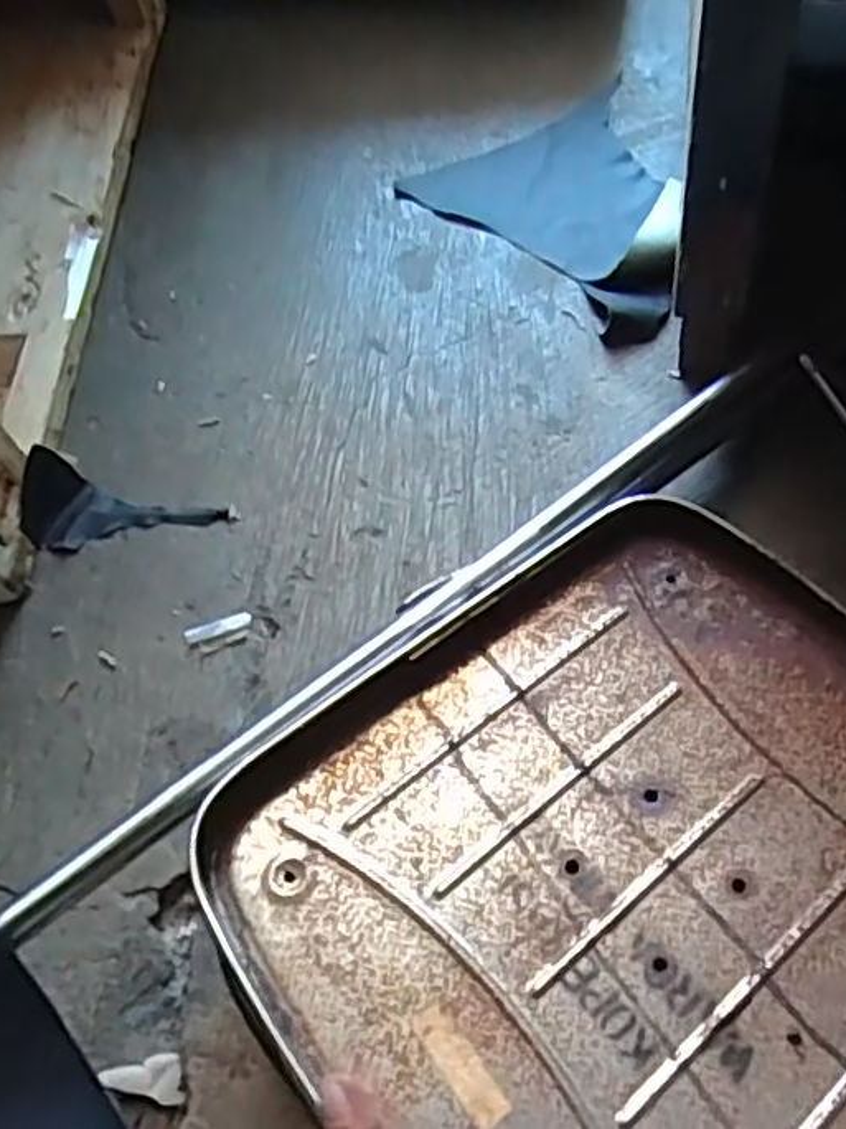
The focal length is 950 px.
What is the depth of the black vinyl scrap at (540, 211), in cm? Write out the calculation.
Edge pixels: (425, 171), (656, 336)
Actual size ≈ 24.7 cm
Size in the image = √((656 - 425)² + (336 - 171)²) = 284 px
Depth = focal length · actual size / size in the image = 950 · 24.7 / 284 = 82.6 cm
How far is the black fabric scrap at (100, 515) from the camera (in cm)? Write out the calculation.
Edge pixels: (29, 452), (233, 520)
Actual size ≈ 15.5 cm
Size in the image = √((233 - 29)² + (520 - 452)²) = 215 px
Depth = focal length · actual size / size in the image = 950 · 15.5 / 215 = 68.5 cm
